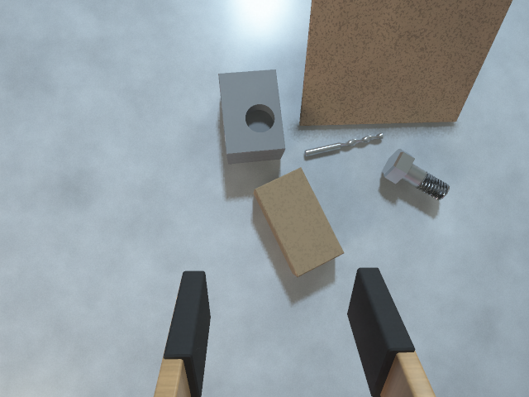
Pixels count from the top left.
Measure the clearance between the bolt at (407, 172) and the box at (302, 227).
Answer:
about 6 cm
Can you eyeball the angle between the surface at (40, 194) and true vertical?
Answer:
about 90°
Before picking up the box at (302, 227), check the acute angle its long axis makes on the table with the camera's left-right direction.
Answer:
about 64°
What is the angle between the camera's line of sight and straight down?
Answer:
about 7°
